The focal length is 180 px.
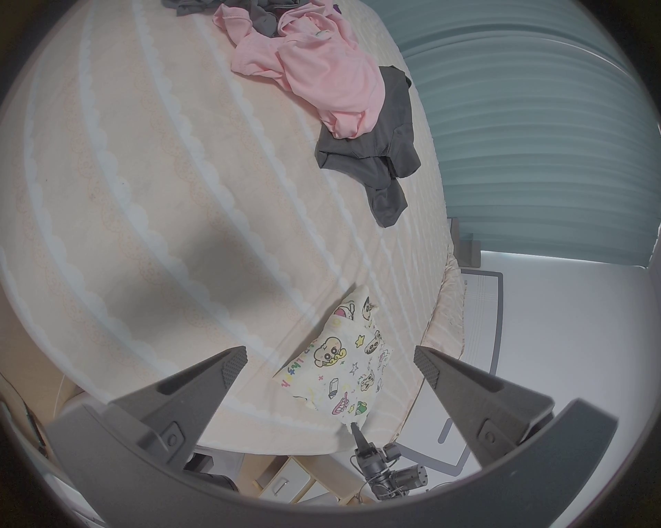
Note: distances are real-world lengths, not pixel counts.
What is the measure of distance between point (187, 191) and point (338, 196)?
0.208 metres

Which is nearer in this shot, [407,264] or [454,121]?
[407,264]

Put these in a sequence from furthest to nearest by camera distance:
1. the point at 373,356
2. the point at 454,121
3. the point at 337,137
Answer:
1. the point at 454,121
2. the point at 373,356
3. the point at 337,137

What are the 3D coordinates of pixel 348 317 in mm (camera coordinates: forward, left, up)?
(254, -26, -78)

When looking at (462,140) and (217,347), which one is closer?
(217,347)

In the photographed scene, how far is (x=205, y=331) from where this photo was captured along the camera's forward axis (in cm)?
14.6

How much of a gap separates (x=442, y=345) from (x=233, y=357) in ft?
3.527

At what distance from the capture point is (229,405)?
16.0cm

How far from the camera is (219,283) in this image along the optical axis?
0.158m

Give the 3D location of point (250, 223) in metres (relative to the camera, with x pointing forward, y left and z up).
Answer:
(0.178, 0.084, 0.044)

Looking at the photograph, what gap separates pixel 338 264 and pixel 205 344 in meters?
0.210

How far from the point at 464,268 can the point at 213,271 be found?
1773 mm

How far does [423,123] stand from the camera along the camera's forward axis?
71.6 centimetres

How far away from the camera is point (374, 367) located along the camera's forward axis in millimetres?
315

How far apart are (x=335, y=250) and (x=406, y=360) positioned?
1.997ft

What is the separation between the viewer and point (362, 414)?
31.3cm

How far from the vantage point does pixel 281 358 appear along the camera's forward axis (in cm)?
21.5

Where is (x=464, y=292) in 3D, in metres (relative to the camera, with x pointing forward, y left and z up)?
(1.159, -1.026, -0.216)

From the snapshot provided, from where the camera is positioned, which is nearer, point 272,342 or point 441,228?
point 272,342

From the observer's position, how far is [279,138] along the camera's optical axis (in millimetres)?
189

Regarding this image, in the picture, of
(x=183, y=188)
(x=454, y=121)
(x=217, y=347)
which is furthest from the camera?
(x=454, y=121)

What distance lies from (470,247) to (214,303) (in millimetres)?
1923

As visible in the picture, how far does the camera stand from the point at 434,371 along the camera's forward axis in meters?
0.070
